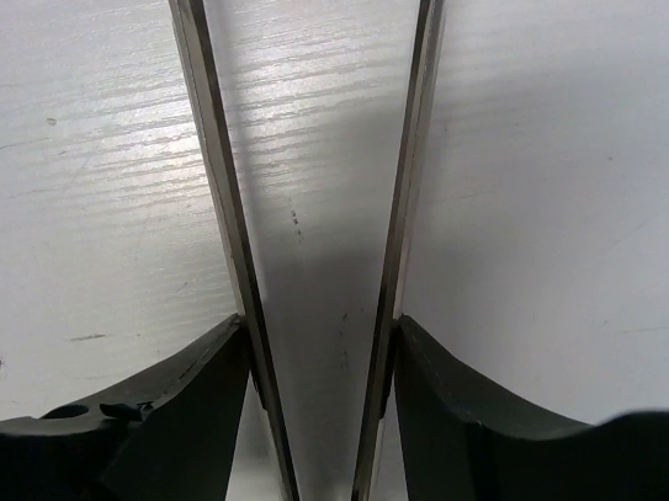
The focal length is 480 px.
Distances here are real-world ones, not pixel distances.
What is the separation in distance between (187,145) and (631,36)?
0.124m

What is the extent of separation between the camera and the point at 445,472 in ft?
0.242

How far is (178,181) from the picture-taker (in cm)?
13.9

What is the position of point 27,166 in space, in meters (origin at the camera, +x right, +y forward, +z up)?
(-0.087, 0.139, 0.024)

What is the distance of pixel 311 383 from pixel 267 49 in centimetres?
9.9

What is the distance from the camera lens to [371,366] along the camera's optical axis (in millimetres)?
150

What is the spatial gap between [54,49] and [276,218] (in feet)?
0.243

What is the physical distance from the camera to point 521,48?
0.131 m

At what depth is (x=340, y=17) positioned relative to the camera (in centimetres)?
13.0

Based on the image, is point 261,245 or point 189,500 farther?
point 261,245

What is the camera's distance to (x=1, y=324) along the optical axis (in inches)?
5.87

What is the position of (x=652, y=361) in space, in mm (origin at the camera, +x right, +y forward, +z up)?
(102, 150, -35)

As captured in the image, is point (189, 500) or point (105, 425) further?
point (189, 500)

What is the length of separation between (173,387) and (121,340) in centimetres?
7.1

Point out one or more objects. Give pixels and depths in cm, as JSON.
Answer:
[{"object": "bare white desk", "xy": [589, 154], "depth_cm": 13.6}]

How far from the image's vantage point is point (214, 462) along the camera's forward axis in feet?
0.350

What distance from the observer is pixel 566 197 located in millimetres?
139

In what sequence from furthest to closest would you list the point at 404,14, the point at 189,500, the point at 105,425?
the point at 404,14
the point at 189,500
the point at 105,425
